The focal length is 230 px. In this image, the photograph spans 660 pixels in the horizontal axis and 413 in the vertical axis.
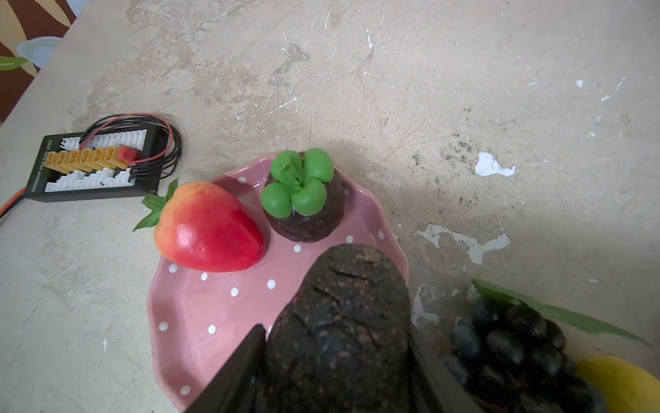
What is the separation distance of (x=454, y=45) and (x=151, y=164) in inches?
12.52

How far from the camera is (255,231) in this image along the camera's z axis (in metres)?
0.175

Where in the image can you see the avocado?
(343,322)

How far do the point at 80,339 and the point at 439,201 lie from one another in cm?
33.1

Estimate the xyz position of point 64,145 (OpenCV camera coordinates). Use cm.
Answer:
(-28.3, -6.0, 24.7)

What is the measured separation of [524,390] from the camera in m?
0.117

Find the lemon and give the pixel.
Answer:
(621,386)

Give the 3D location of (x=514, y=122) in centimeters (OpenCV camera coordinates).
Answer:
(16.3, -6.8, 20.3)

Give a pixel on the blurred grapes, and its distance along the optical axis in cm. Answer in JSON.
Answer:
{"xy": [510, 350], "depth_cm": 12.6}

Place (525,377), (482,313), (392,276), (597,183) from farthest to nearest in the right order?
(597,183) > (482,313) > (525,377) > (392,276)

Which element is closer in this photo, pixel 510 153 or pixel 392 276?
pixel 392 276

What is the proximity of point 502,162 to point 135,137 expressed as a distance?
0.346 meters

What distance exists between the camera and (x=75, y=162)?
0.227 meters

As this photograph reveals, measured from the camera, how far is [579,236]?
172 millimetres

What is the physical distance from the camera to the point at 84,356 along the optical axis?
0.200 metres

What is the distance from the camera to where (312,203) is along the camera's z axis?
0.449 ft

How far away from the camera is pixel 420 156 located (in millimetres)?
206

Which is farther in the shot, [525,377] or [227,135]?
[227,135]

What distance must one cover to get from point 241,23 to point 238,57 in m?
0.050

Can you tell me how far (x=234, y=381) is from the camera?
0.217 ft
